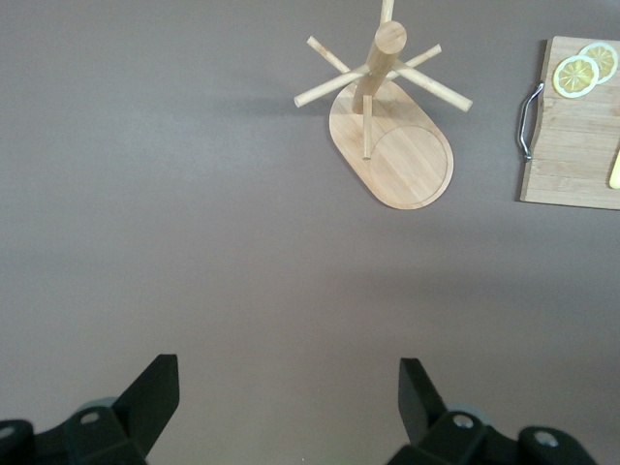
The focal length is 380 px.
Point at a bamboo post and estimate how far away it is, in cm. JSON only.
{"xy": [390, 38], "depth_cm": 29.3}
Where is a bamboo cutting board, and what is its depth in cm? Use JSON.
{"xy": [575, 142], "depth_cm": 55.9}
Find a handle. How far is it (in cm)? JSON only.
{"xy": [541, 84], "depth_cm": 55.0}
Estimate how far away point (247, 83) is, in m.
0.567
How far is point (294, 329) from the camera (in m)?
0.626
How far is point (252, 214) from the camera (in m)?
0.597
